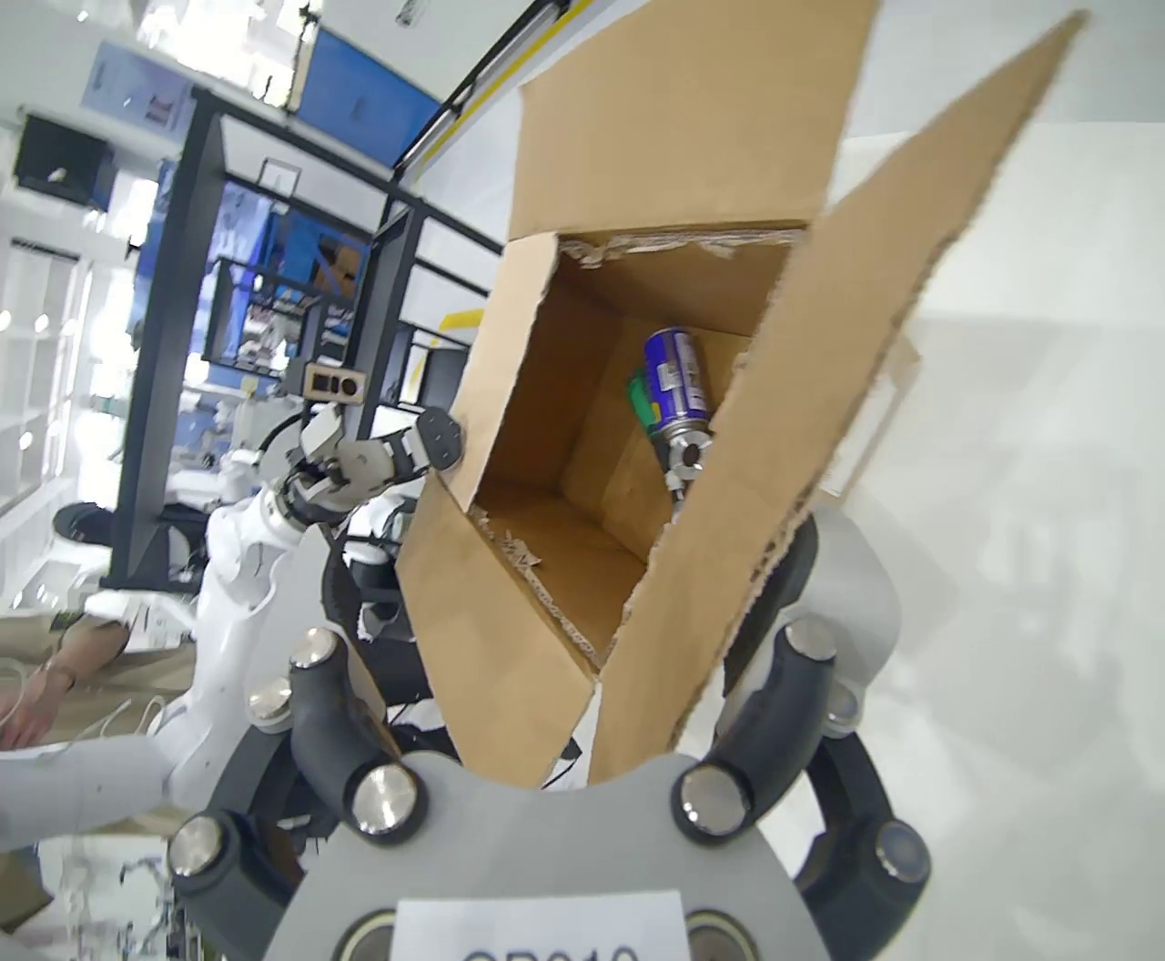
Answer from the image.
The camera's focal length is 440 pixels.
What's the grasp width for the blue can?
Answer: 46 millimetres
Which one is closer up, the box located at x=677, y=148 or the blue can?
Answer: the box
